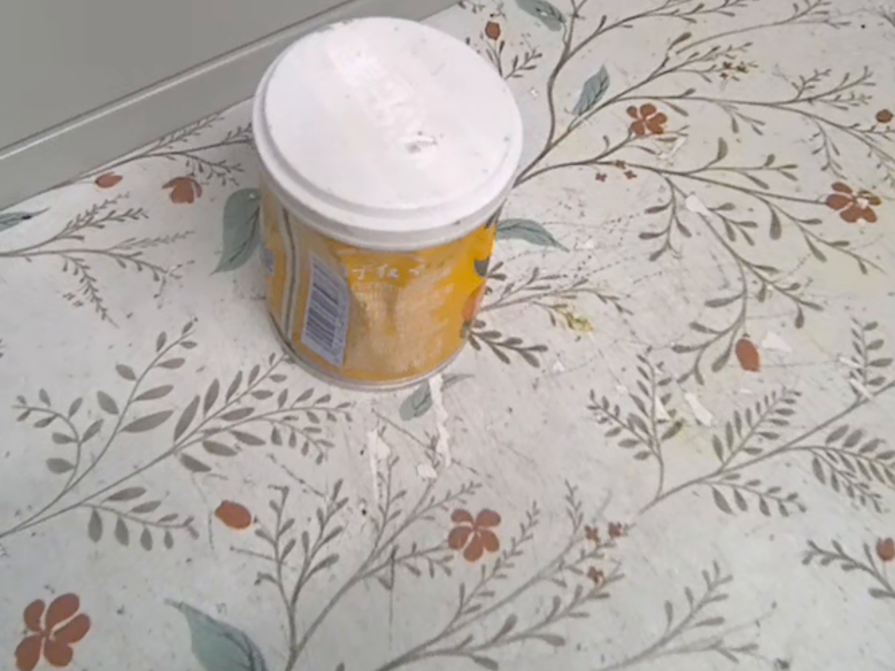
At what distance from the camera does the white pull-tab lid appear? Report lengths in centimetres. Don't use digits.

twenty-two centimetres

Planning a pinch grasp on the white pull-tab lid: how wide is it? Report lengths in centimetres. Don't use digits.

six centimetres

